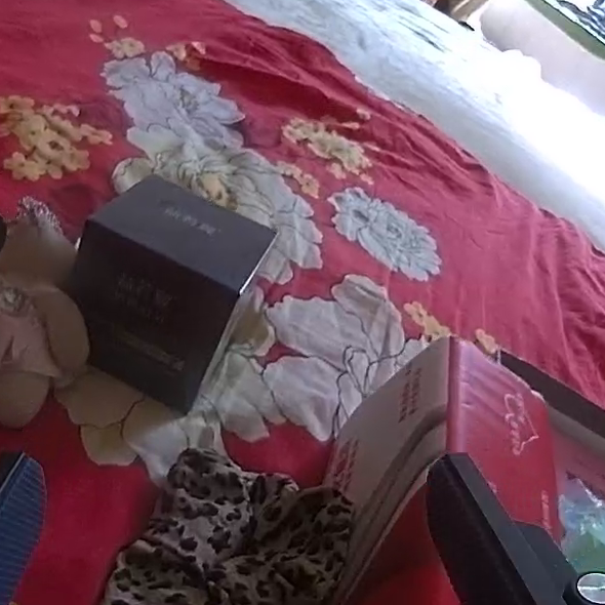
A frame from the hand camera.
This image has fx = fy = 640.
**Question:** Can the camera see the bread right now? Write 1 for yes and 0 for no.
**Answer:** 0

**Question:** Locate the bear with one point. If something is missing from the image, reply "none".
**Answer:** (8, 333)

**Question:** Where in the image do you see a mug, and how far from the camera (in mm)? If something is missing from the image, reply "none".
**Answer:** none

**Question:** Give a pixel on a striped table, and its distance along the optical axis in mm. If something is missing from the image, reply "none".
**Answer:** none

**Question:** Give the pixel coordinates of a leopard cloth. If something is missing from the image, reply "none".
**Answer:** (223, 586)

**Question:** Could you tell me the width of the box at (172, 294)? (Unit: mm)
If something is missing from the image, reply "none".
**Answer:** ~74 millimetres

